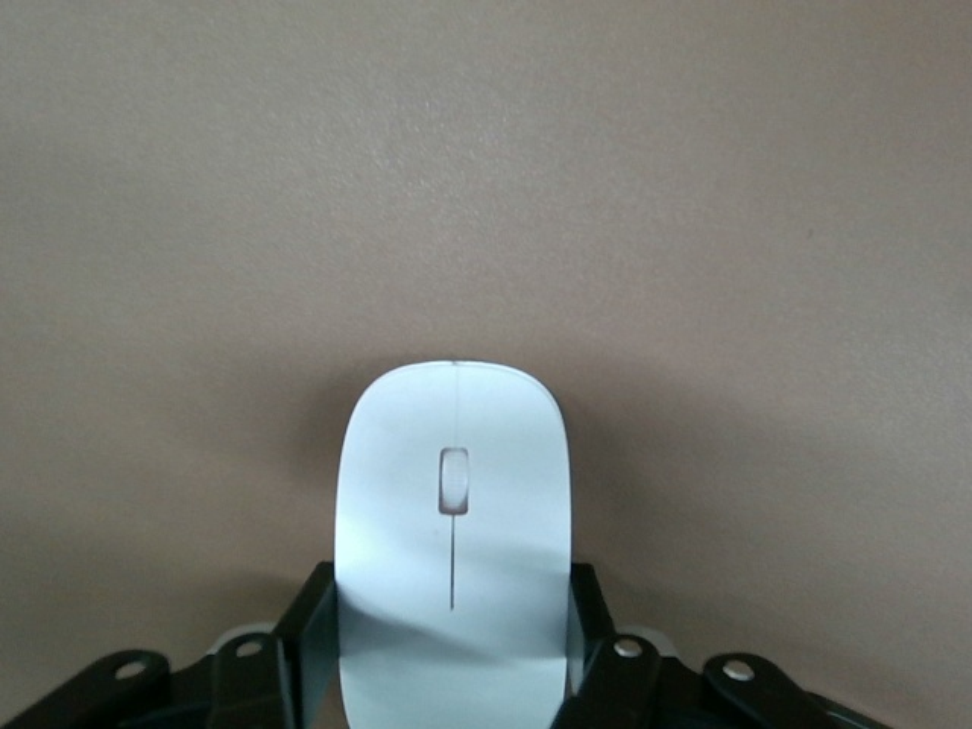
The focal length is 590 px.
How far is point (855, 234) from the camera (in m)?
0.16
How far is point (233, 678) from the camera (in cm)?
10.4
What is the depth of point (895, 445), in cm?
16.3
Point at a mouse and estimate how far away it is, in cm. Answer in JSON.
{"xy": [453, 504], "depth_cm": 14.4}
